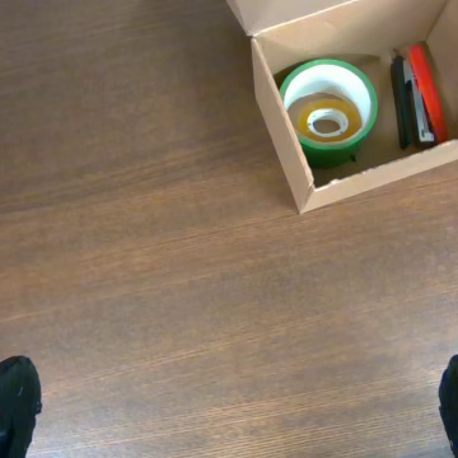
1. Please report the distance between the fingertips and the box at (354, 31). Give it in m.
0.384
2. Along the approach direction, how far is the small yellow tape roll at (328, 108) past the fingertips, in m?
0.351
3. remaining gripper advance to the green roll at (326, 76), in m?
0.340
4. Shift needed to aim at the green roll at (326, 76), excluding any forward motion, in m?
right 0.076, up 0.031
